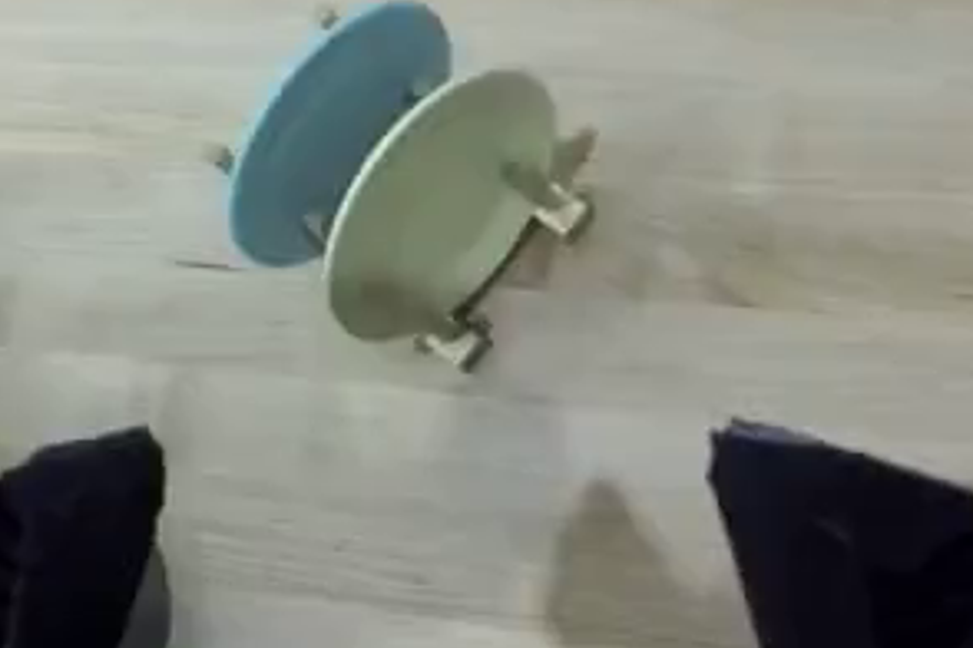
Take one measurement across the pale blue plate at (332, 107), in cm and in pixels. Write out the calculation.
True size ≈ 10.7 cm
Opposite edges: (238, 248), (419, 4)
Size in pixels = √((419 − 238)² + (248 − 4)²) = 304 px
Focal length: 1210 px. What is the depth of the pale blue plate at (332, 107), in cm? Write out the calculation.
Distance from the camera = focal length × true size / size in pixels = 1210 × 10.7 / 304 = 42.6 cm
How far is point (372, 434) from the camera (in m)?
0.50
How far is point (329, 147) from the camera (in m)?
0.43
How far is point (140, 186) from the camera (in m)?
0.55
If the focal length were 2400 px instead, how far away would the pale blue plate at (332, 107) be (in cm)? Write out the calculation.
Distance from the camera = focal length × true size / size in pixels = 2400 × 10.7 / 304 = 84.5 cm
